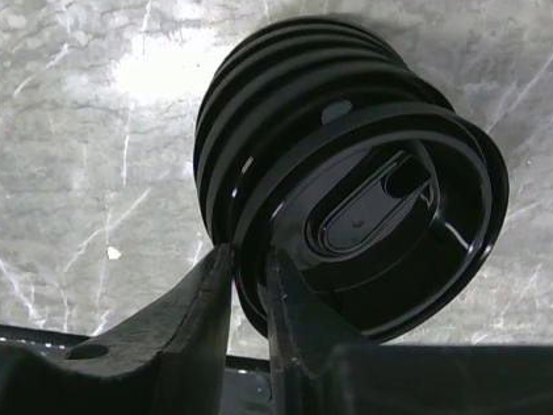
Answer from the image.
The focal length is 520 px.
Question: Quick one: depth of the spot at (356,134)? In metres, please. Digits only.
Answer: 0.128

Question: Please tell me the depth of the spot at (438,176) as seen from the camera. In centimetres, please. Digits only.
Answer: 15.9

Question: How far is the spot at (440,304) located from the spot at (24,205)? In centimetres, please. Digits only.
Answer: 23.9

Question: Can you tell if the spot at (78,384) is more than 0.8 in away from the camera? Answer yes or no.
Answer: Yes

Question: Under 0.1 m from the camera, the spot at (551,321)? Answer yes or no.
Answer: No

